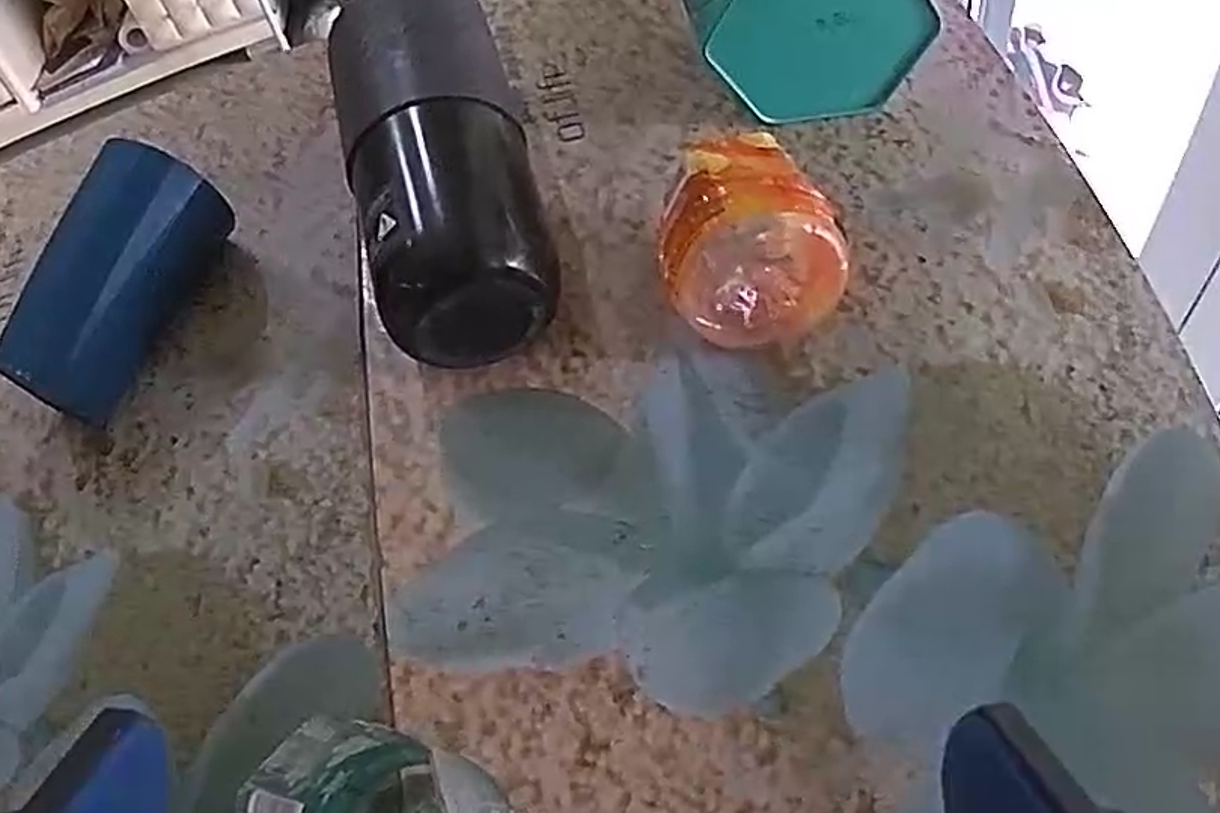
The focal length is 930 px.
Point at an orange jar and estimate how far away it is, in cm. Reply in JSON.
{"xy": [750, 250], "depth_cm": 29.8}
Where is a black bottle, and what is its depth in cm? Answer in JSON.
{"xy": [449, 210], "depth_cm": 31.1}
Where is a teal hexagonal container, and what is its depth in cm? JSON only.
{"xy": [809, 12], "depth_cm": 33.9}
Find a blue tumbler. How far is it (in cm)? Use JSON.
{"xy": [140, 237], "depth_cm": 35.7}
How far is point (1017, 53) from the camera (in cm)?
112.2
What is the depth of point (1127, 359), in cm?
31.1
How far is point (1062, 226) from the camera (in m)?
0.344
